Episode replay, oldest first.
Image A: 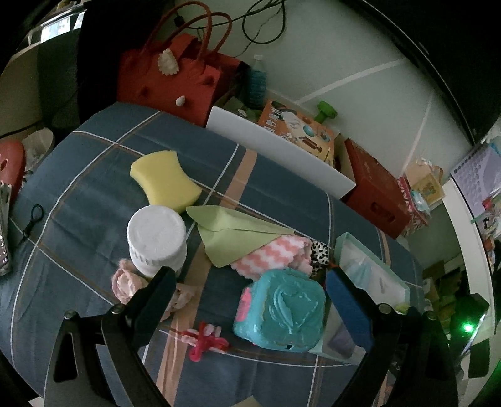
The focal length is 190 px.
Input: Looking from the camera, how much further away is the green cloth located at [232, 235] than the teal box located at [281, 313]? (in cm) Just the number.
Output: 8.1
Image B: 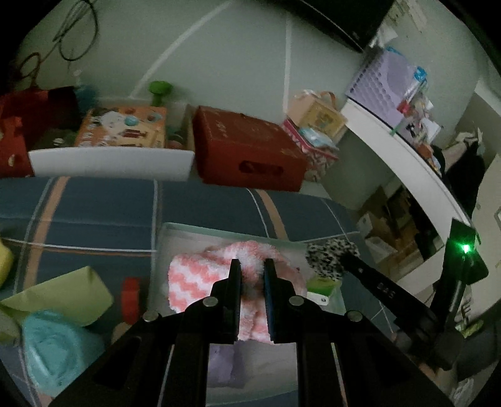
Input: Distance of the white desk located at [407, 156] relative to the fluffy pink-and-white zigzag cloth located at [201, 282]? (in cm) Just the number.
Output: 66.1
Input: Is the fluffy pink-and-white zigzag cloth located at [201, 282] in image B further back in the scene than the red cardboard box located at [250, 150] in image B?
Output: no
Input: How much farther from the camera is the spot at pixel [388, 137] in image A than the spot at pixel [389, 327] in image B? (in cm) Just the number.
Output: 26.1
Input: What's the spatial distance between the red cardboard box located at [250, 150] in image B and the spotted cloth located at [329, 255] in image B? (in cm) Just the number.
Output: 34.2
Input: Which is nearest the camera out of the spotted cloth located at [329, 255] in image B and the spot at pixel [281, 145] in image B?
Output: spotted cloth located at [329, 255] in image B
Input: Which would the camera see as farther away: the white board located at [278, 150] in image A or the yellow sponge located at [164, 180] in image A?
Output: white board
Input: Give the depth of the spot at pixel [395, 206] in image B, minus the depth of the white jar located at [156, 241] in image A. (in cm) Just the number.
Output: 128.0
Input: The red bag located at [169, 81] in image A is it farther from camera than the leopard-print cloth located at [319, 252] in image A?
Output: yes
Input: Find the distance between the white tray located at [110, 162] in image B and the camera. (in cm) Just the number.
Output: 28.6
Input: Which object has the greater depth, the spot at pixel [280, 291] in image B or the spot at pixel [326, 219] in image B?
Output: spot at pixel [326, 219] in image B
